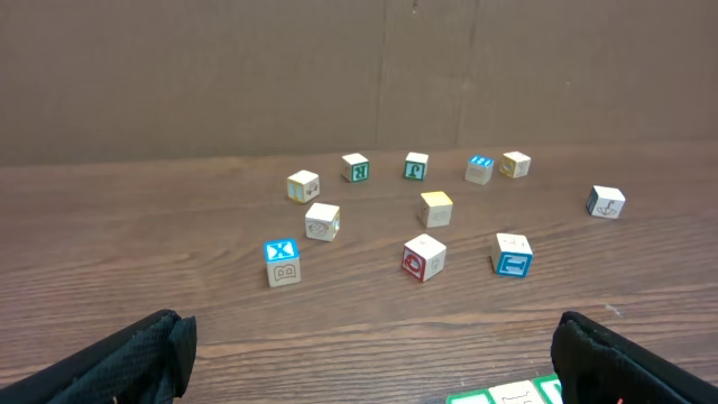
Query: How far must the jaws travel forward to reach the level of the pale block at 322,214? In cm, please. Answer in JSON.
Result: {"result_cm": 27.8}
Query: For alignment with the pale block at 322,214, is a left correction of the hand required? Answer in JSON.
Result: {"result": true}
